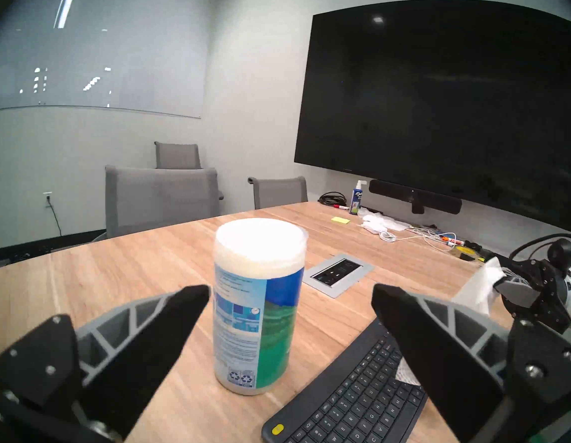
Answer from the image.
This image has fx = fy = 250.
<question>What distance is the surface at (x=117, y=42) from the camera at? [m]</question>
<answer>I'd estimate 1.728m.</answer>
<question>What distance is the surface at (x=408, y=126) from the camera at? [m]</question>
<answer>I'd estimate 1.142m.</answer>
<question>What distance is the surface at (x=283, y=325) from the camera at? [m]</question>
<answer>I'd estimate 0.273m.</answer>
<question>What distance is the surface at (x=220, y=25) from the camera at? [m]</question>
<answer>I'd estimate 2.164m.</answer>
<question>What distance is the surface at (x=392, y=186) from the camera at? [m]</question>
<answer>I'd estimate 1.224m.</answer>
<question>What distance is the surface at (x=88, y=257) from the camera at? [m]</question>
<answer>I'd estimate 0.550m.</answer>
